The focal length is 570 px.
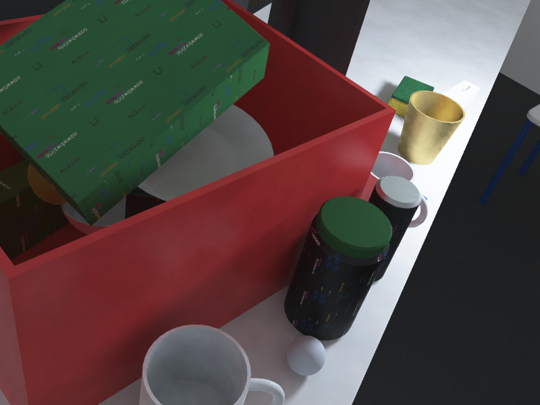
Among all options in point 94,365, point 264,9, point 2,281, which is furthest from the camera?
point 264,9

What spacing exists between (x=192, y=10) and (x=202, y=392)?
0.36 m

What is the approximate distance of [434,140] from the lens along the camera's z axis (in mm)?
874

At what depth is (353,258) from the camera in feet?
1.76

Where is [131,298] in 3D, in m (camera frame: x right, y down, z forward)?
(-0.110, 0.075, 0.450)

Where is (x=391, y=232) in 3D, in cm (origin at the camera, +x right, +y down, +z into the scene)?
(11.7, 2.9, 55.1)

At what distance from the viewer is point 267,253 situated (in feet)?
1.90

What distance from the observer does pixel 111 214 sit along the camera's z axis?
62.1cm

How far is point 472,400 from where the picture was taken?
5.607 ft

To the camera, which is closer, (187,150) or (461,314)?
(187,150)

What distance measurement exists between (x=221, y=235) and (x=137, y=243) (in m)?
0.10

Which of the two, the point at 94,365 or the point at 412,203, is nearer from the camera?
the point at 94,365

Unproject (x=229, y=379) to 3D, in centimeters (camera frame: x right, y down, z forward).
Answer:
(-3.7, 16.2, 52.2)

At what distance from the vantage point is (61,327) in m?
0.41

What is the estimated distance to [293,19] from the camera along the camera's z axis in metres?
0.92

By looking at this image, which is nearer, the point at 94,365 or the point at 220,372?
the point at 94,365

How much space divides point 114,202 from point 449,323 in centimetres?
163.7

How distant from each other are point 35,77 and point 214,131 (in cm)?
20.0

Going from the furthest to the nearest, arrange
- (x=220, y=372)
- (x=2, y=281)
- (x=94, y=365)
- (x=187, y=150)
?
(x=187, y=150) → (x=220, y=372) → (x=94, y=365) → (x=2, y=281)

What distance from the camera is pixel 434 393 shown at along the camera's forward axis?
169.9 centimetres

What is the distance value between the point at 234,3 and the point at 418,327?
1450mm

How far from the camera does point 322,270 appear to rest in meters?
0.55

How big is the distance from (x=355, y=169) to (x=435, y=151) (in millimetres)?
342
